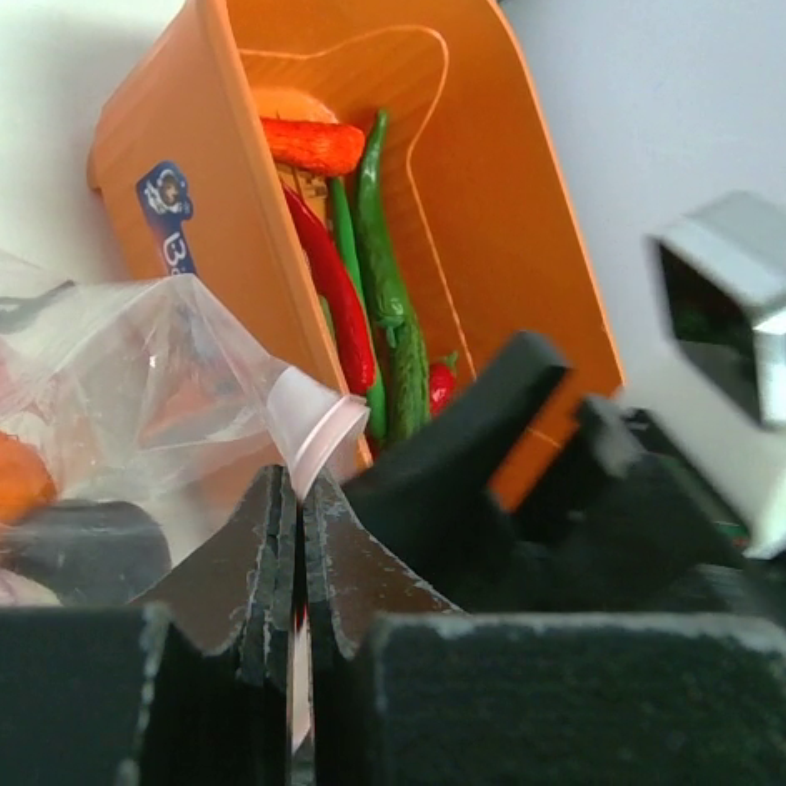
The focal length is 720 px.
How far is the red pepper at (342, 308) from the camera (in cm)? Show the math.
Physical size ≈ 13.3 cm
Endpoints: (308, 207), (369, 389)
Size in the image = √((369 - 308)² + (389 - 207)²) = 192 px
Distance from the camera = focal length × physical size / size in the image = 720 × 13.3 / 192 = 49.9 cm
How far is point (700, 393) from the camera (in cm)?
17.0
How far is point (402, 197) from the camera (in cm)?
54.9
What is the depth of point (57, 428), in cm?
26.3
